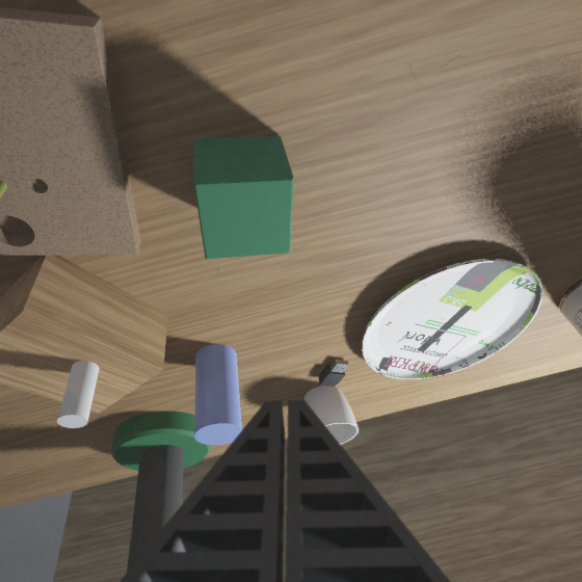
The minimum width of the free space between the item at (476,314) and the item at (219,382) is 9.9 centimeters.
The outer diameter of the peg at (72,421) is 1.4 centimeters.
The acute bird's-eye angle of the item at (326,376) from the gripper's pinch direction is 64°.
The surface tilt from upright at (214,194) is 90°.
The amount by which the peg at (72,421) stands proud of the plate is 3.3 centimeters.
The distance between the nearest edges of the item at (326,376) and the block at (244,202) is 16.1 centimeters.
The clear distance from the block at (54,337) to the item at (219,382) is 4.3 centimeters.
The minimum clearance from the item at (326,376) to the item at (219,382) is 8.0 centimeters.
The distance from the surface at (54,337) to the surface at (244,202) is 12.4 centimeters.
